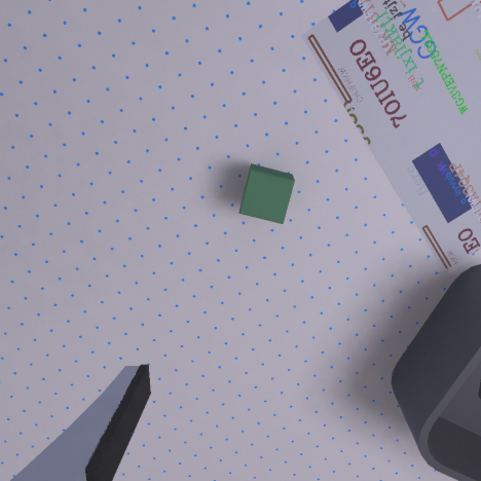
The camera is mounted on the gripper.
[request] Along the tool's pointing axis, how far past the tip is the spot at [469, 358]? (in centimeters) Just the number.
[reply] 16.5
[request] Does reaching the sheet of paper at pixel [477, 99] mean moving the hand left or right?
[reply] right
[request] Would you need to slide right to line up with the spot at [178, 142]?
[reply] No.
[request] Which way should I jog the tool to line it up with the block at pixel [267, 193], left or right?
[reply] left
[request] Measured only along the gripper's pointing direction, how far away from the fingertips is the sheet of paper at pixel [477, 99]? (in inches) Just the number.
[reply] 9.4
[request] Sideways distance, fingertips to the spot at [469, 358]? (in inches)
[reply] right 4.6
